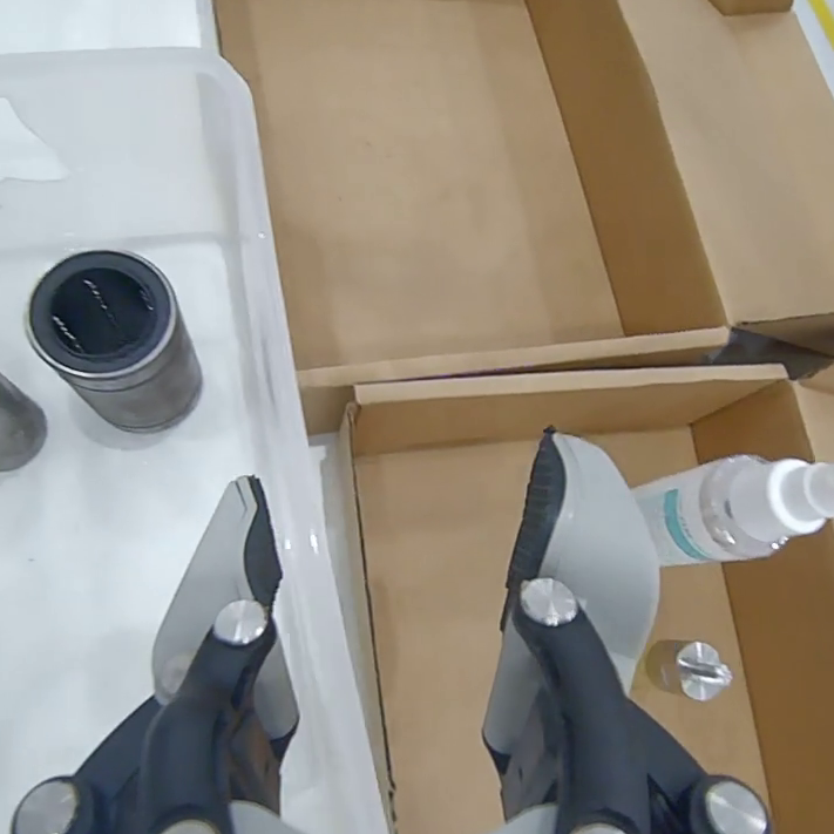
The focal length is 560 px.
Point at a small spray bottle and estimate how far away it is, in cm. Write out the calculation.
Position in the image: (734, 508)
Edge pixels: (746, 456), (777, 549)
Apparent span = √((777 - 746)² + (549 - 456)²) = 98 px
Actual span ≈ 3.6 cm
Depth = focal length × actual span / apparent span = 560 × 3.6 / 98 = 20.6 cm
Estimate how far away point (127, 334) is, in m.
0.228
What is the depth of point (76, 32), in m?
0.295
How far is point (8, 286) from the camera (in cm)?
25.9
